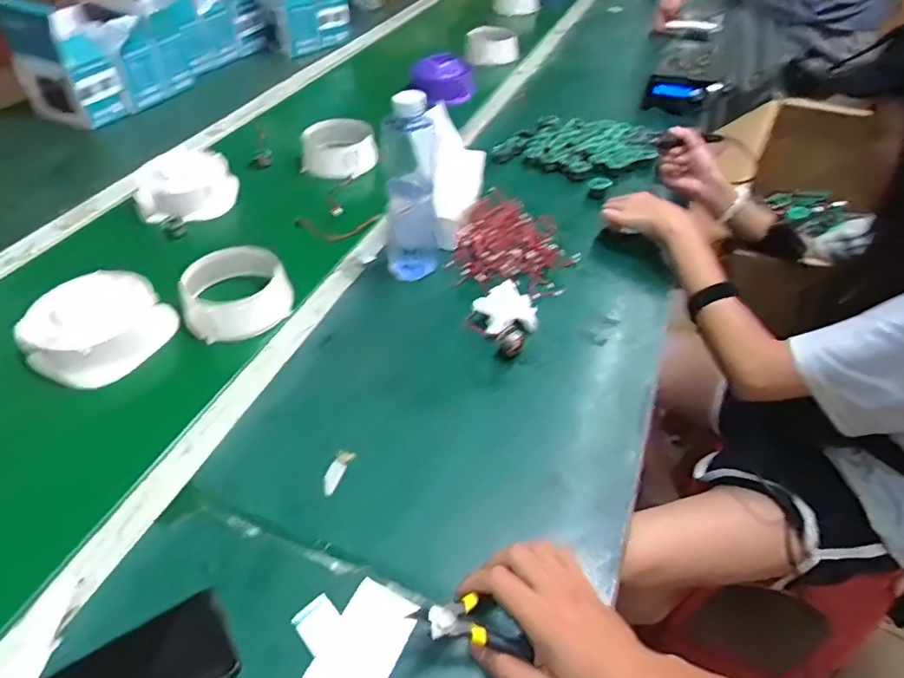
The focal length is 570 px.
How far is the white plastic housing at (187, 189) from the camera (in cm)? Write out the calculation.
Opposite edges: (135, 183), (239, 183)
Physical size ≈ 16.4 cm
Apparent size = 239 - 135 = 104 px
Depth = focal length × physical size / apparent size = 570 × 16.4 / 104 = 89.9 cm
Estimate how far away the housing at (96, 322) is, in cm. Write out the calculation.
Opposite edges: (37, 372), (150, 281)
Physical size ≈ 17.0 cm
Apparent size = √((150 - 37)² + (372 - 281)²) = 145 px
Depth = focal length × physical size / apparent size = 570 × 17.0 / 145 = 66.8 cm
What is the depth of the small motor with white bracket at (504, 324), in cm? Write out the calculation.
Opposite edges: (477, 298), (520, 352)
Physical size ≈ 8.5 cm
Apparent size = √((520 - 477)² + (352 - 298)²) = 69 px
Depth = focal length × physical size / apparent size = 570 × 8.5 / 69 = 70.2 cm
